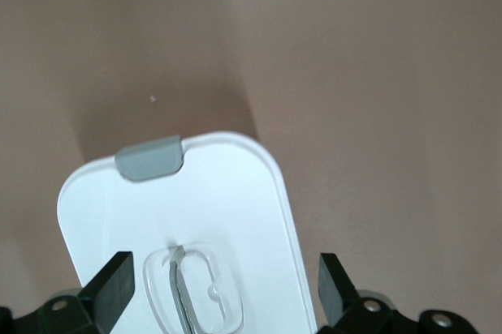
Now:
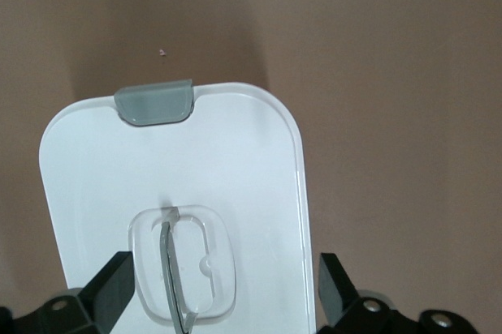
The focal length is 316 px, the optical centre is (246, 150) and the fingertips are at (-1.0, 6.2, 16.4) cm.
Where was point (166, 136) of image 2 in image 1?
[164, 187]
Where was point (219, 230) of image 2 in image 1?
[221, 260]
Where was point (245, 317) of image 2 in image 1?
[254, 332]
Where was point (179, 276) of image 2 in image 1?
[192, 304]
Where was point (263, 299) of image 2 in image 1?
[268, 315]
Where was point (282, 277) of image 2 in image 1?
[281, 295]
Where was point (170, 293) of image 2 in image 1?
[183, 318]
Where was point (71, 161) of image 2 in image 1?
[86, 217]
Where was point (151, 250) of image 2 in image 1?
[164, 284]
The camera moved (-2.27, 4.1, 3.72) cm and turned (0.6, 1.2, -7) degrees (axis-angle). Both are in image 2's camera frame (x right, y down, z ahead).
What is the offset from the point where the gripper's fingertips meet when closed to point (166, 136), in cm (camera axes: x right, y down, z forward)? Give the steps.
Same point in image 1: (164, 187)
Lens distortion: small
Without the rotation = (164, 187) rotated by (-0.6, -1.2, 7) degrees = (153, 180)
Shift in y = 180 - 136 = 44 px
Pixels from centre = 180 - 150 = 30 px
Depth = (focal length * move down - pixels from centre * move ahead) / shift = (316 * 4.1 - 30 * 3.72) / 44 = (1295.6 - 111.6) / 44 = 1184 / 44 = 26.9 cm
Right of the camera = (x - centre x) * depth / focal length = (166 - 246) * 26.9 / 316 = -6.8 cm
Down from the camera = (y - centre y) * depth / focal length = (136 - 150) * 26.9 / 316 = -1.2 cm
Offset = (right, down, depth) - fingertips = (-6.8, -1.2, 26.9) - (-1.0, 6.2, 16.4) = (-5.8, -7.4, 10.5) cm
Would the fingertips close on that exact spot? no
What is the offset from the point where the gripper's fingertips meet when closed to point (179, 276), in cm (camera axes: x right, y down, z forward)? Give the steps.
Same point in image 1: (192, 304)
Lens distortion: small
Without the rotation = (192, 304) rotated by (-0.6, -1.2, 7) degrees = (166, 301)
Shift in y = 301 - 276 = 25 px
Pixels from centre = 301 - 150 = 151 px
Depth = (focal length * move down - pixels from centre * move ahead) / shift = (316 * 4.1 - 151 * 3.72) / 25 = (1295.6 - 561.72) / 25 = 733.88 / 25 = 29.4 cm
Right of the camera = (x - centre x) * depth / focal length = (179 - 246) * 29.4 / 316 = -6.2 cm
Down from the camera = (y - centre y) * depth / focal length = (276 - 150) * 29.4 / 316 = 11.7 cm
Offset = (right, down, depth) - fingertips = (-6.2, 11.7, 29.4) - (-1.0, 6.2, 16.4) = (-5.2, 5.5, 13.0) cm
Would the fingertips close on that exact spot? no
